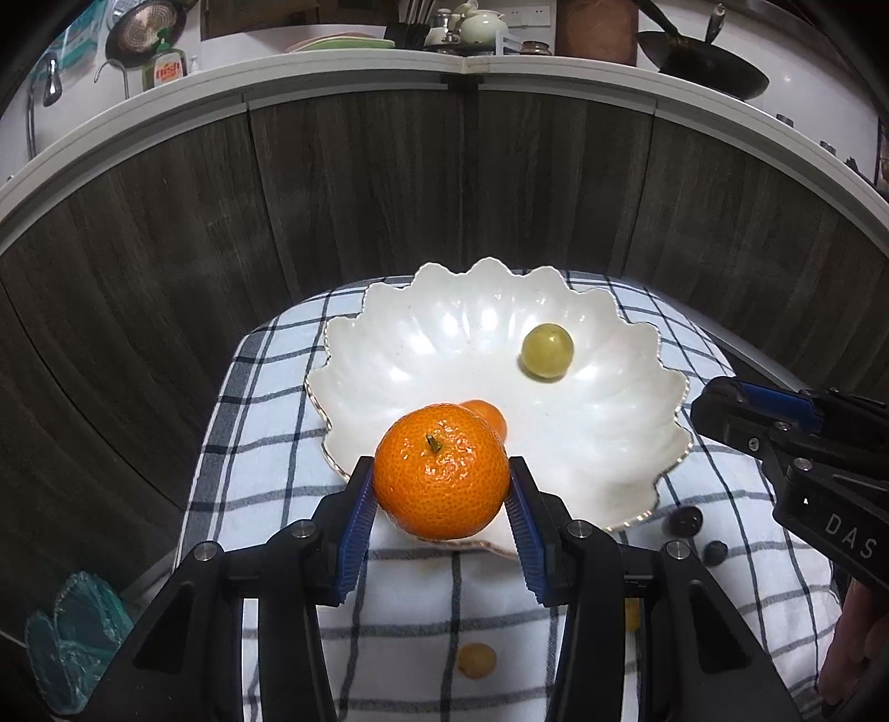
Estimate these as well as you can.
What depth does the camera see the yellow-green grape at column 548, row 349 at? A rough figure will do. 28 cm.
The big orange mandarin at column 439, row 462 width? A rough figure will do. 4 cm.
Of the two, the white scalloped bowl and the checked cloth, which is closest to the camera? The checked cloth.
